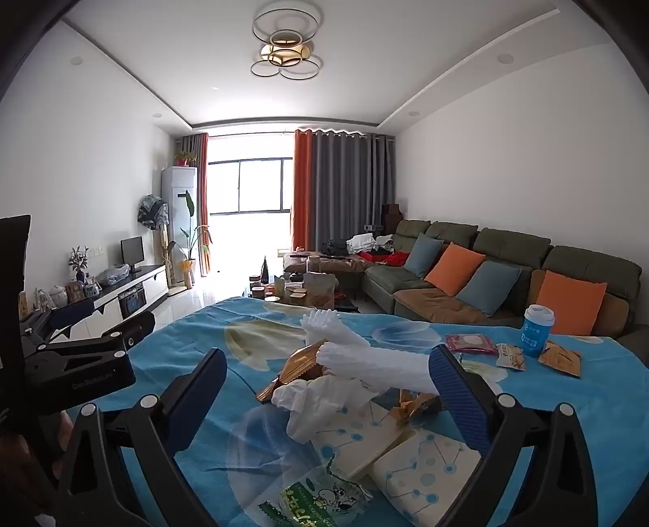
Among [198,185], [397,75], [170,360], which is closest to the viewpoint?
[170,360]

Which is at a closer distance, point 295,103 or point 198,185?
point 295,103

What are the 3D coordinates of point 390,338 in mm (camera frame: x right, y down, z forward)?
(103, 94, 389)

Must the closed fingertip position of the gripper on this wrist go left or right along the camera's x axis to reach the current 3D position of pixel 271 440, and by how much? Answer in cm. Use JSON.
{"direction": "left", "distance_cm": 5.1}

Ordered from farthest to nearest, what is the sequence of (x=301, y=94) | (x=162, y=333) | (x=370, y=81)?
(x=301, y=94)
(x=370, y=81)
(x=162, y=333)

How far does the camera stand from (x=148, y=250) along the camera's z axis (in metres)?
2.633

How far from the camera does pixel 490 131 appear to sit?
1570 mm

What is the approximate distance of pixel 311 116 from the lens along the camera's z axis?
118.63 inches

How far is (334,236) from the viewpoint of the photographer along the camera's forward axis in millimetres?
3826

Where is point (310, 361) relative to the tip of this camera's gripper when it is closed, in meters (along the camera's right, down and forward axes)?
(-0.016, 0.040, 0.098)

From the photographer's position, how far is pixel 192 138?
303.1cm

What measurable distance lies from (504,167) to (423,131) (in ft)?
5.242

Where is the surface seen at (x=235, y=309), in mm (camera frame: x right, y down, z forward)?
(-186, 59, 489)

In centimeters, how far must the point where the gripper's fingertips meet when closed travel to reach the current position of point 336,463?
9.6

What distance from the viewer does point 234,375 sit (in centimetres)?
28.1

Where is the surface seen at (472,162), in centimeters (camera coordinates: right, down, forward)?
(141.6, -115.0, 191.6)

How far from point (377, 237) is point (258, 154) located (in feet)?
7.592

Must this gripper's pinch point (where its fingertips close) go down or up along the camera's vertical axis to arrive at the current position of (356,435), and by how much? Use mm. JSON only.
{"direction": "down", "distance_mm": 85}

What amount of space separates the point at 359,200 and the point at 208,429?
3864 millimetres

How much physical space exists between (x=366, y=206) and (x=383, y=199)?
32.1 centimetres

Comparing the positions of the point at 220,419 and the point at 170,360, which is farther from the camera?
the point at 170,360

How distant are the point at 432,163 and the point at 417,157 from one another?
0.438 m

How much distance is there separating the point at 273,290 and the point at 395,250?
194.5 cm

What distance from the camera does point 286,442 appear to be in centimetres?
18.9

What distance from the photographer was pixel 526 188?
1317 mm

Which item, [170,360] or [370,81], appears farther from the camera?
[370,81]

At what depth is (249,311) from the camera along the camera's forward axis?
0.487 meters
